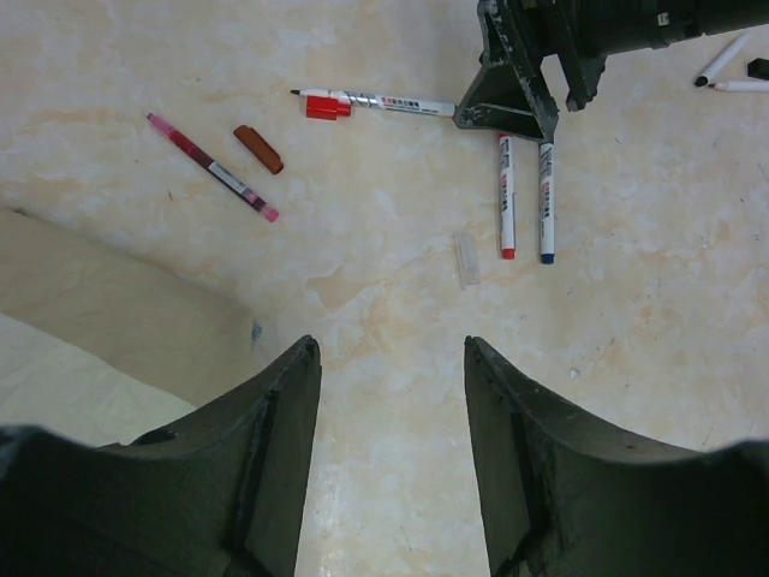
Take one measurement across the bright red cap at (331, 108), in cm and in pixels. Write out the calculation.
Physical size ≈ 3.3 cm
Opposite edges: (307, 106), (351, 111)
Size in pixels = √((351 − 307)² + (111 − 106)²) = 44 px
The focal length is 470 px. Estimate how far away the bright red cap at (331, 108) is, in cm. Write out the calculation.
Depth = focal length × physical size / size in pixels = 470 × 3.3 / 44 = 35.2 cm
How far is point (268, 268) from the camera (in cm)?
34.1
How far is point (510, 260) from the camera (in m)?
0.375
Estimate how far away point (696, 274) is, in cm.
40.4
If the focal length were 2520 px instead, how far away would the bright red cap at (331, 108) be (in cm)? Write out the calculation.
Depth = focal length × physical size / size in pixels = 2520 × 3.3 / 44 = 189.0 cm
